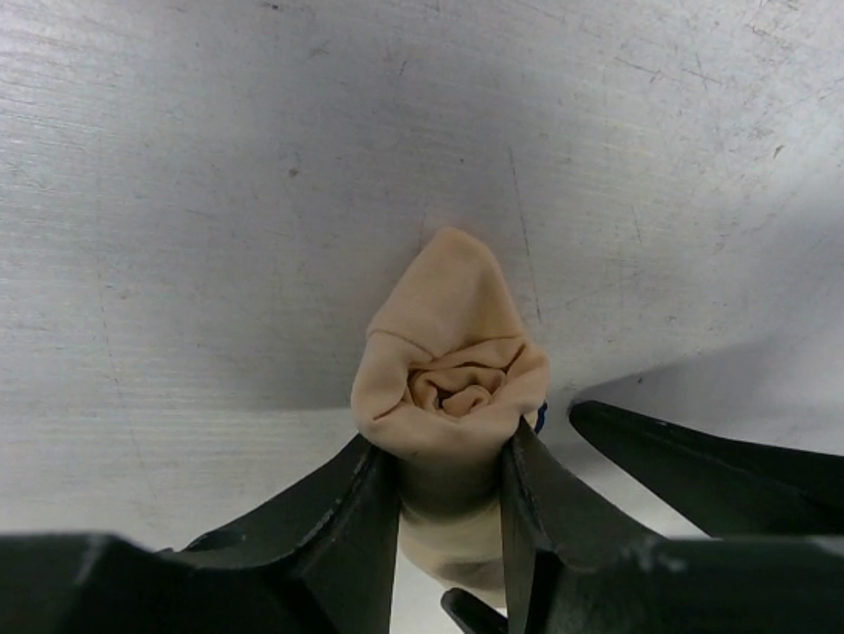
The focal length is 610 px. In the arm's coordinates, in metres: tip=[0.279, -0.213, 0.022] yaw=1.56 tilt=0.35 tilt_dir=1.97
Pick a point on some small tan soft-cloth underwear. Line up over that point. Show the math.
Small tan soft-cloth underwear: pixel (452, 373)
Going straight down, the gripper lands at: (454, 420)
Error right in the image ≈ -0.001 m
Error up in the image ≈ 0.019 m
Image right, in the arm's axes = (cos(yaw), sin(yaw)) = (cos(1.56), sin(1.56)) = (0.011, 1.000)
Image up, in the arm's axes = (-sin(yaw), cos(yaw)) = (-1.000, 0.011)
Move = error right × image right + error up × image up = -0.001 × (0.011, 1.000) + 0.019 × (-1.000, 0.011) = (-0.019, -0.001) m
Target = tip + move = (0.279, -0.213) + (-0.019, -0.001) = (0.260, -0.214) m
Distance to move = √((-0.019)² + (-0.001)²) = 0.019 m
Already lined up (within 0.02 m)? 0.019 < 0.02, so yes
